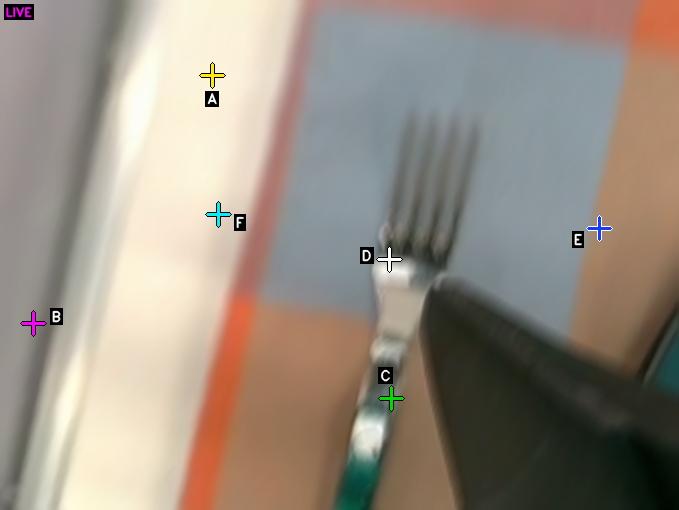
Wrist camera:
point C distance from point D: 5 cm
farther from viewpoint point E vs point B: Point B
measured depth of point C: 27 cm
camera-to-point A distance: 28 cm
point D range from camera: 27 cm
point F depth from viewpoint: 28 cm
